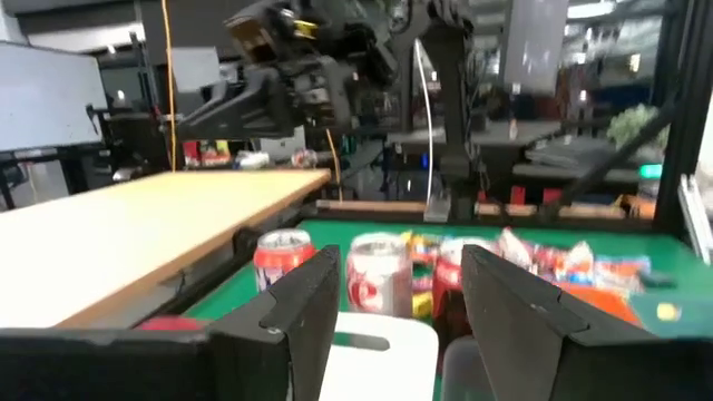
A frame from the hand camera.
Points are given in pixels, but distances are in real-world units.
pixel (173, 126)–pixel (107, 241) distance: 66.8 inches
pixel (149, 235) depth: 28.3 inches
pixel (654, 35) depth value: 123.5 inches
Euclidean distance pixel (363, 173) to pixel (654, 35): 114.9 inches
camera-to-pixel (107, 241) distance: 27.6 inches
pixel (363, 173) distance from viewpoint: 157.0 inches
